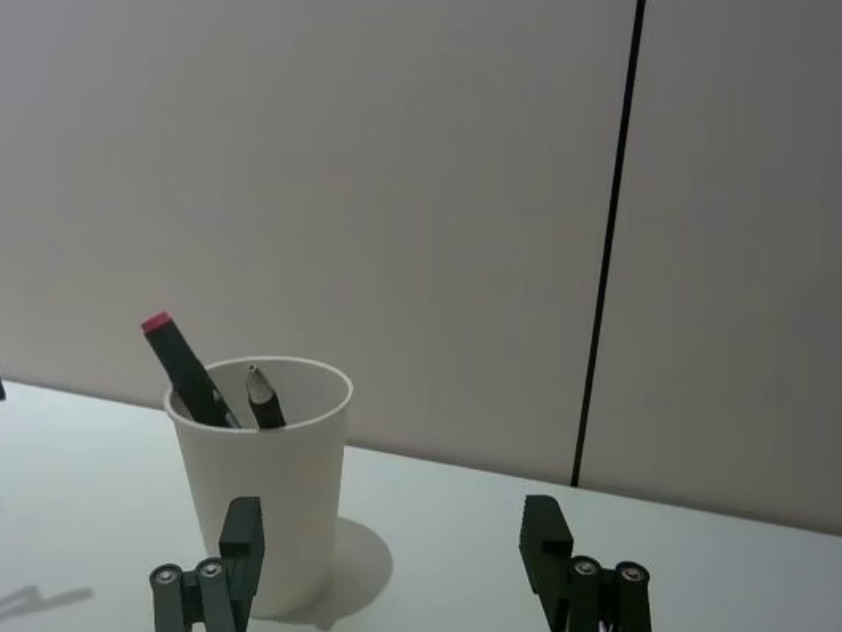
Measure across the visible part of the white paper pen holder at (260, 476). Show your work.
Physical size ≈ 7.2 cm
Opposite edges: (189, 478), (339, 494)
Apparent size = √((339 - 189)² + (494 - 478)²) = 151 px
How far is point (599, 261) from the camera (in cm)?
37.4
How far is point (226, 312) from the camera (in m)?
0.49
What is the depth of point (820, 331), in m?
0.34
